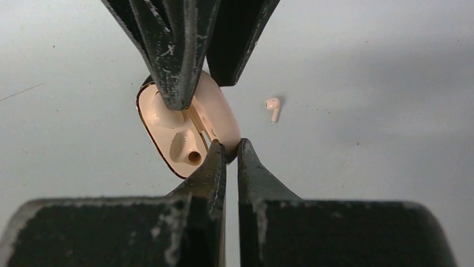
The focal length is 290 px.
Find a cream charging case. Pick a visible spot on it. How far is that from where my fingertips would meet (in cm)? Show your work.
Where the fingertips would meet: pixel (233, 146), depth ~ 14.9 cm
Cream charging case: pixel (177, 128), depth ~ 14.7 cm
Ahead = object depth - fingertip depth = 14.7 - 14.9 = -0.2 cm
Right of the fingertips ~ -2.8 cm
Down from the fingertips ~ -0.9 cm
Total distance = sqrt(ahead**2 + right**2 + down**2) = sqrt((-0.2)**2 + (-2.8)**2 + (-0.9)**2) = 2.9 cm
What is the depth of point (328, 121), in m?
0.39
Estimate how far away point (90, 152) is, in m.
0.34
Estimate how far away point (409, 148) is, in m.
0.40
